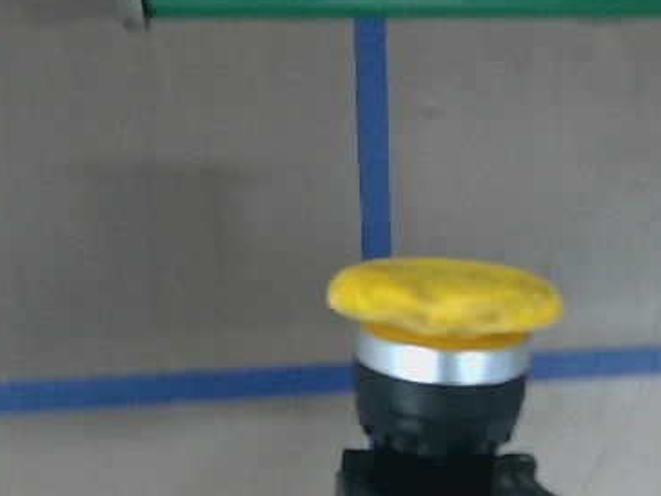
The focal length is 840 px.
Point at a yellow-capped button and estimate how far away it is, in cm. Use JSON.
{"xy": [429, 302], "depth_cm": 14.0}
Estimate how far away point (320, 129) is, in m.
0.26
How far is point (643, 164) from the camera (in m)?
0.28
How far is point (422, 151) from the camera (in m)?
0.27
